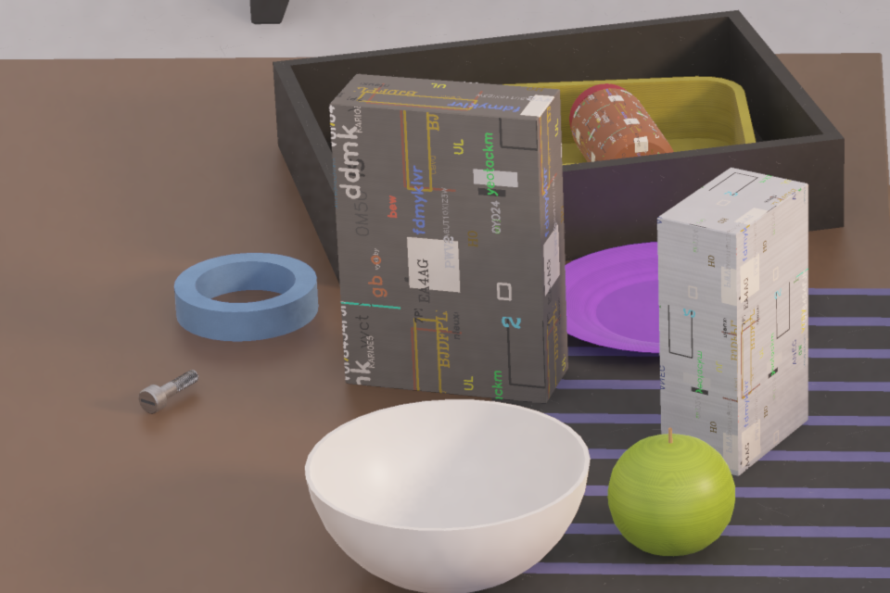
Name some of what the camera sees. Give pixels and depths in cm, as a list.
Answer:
- bowl [448, 488]: 247.2 cm

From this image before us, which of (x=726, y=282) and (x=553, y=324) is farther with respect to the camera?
(x=553, y=324)

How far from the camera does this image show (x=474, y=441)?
8.118ft

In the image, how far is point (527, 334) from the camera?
8.566 ft

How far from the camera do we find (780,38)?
5208 mm

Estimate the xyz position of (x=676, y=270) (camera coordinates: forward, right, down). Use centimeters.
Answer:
(248.0, 15.5, -1.8)

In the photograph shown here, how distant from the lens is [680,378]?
8.244 ft

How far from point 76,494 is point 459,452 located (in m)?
0.270

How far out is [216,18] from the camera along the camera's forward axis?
17.630 feet

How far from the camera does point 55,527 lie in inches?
98.07

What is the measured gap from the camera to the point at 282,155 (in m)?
3.074

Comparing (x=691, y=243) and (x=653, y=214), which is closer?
(x=691, y=243)

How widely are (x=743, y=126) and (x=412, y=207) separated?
0.436 metres

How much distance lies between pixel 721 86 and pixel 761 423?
561 millimetres

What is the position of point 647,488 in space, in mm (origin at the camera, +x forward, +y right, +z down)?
(2378, 130, 124)

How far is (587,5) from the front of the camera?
5.363m

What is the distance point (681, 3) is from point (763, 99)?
7.658 feet

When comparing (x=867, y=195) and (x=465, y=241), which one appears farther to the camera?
(x=867, y=195)
